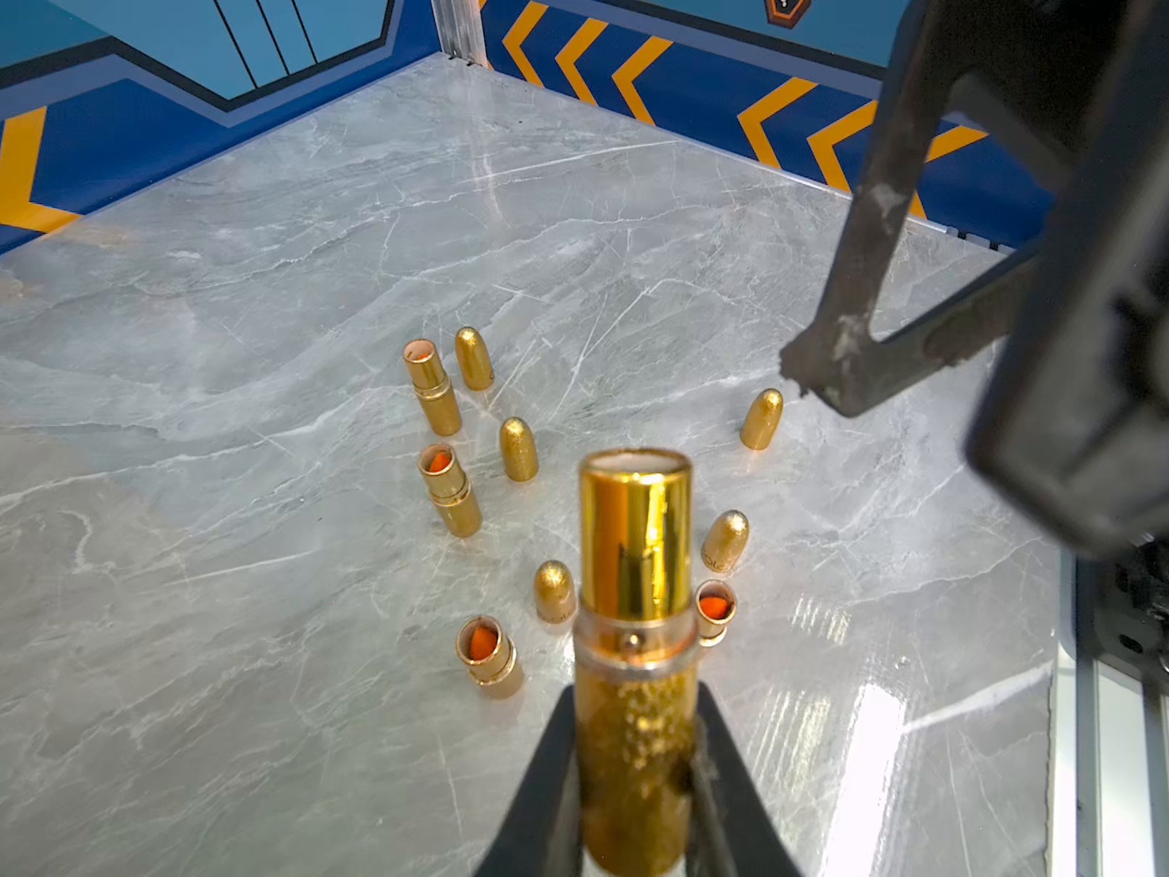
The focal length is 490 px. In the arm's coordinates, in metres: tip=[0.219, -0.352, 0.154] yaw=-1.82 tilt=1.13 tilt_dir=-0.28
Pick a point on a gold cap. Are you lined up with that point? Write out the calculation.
Gold cap: pixel (635, 482)
Spot straight below the gripper: (638, 706)
Gap right in the image ≈ -0.004 m
Gap up in the image ≈ 0.016 m
Image right, in the arm's axes = (cos(yaw), sin(yaw)) = (cos(-1.82), sin(-1.82)) = (-0.247, -0.969)
Image up, in the arm's axes = (-sin(yaw), cos(yaw)) = (0.969, -0.247)
Move = gap right × image right + gap up × image up = -0.004 × (-0.247, -0.969) + 0.016 × (0.969, -0.247) = (0.016, 0.000) m
New position = tip + move = (0.219, -0.352) + (0.016, 0.000) = (0.235, -0.352) m
Distance to move = √(0.016² + 0.000²) = 0.016 m
Lined up (within 0.02 m)? 0.016 < 0.02, so yes
